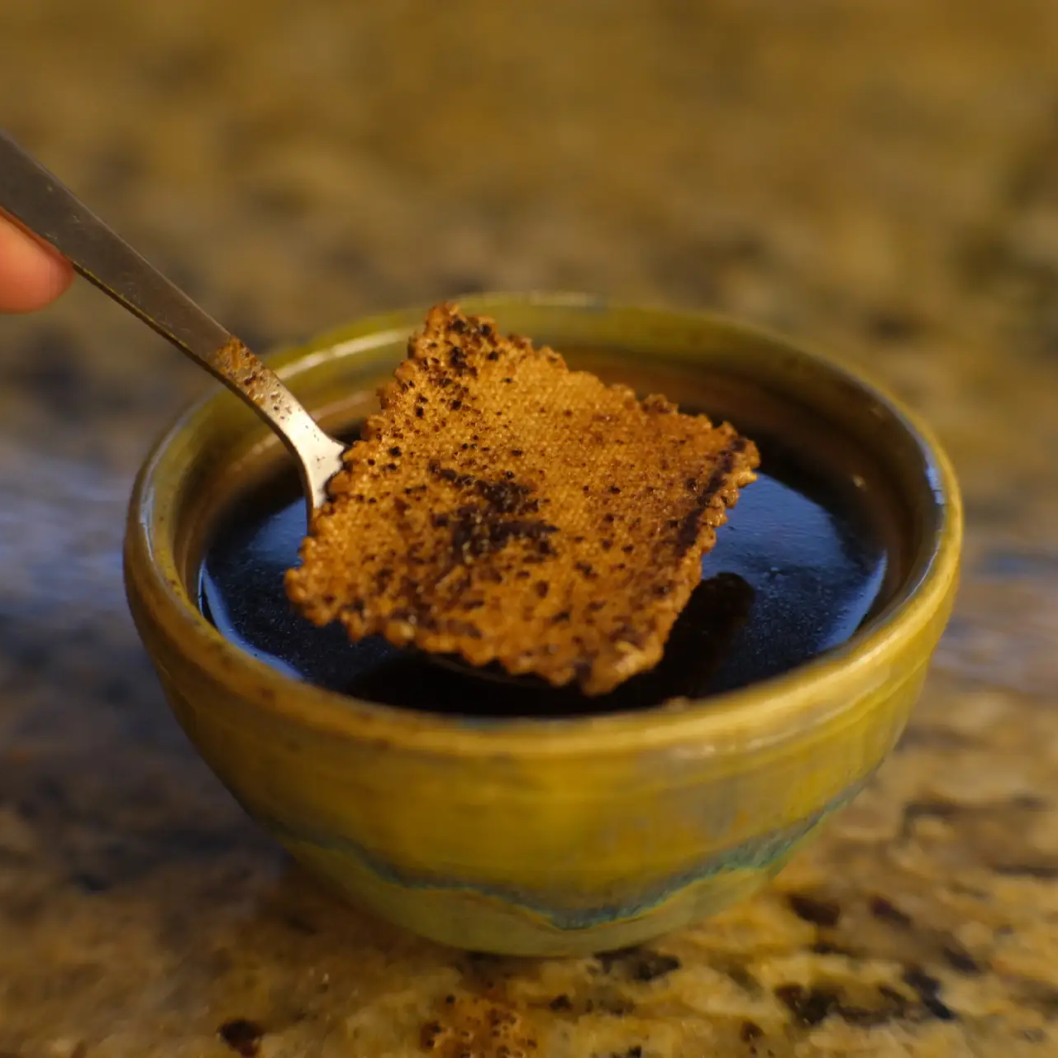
breadth of the yellow green glazed bowl at [557, 778] - 9.7 centimetres
lens-to-bowl rim at [549, 736] distance - 25.7 centimetres
farther from viewpoint the stainless steel handle at [89, 246] vs the yellow green glazed bowl at [557, 778] - the stainless steel handle
approx. length of the bowl rim at [549, 736] - 9.8 centimetres
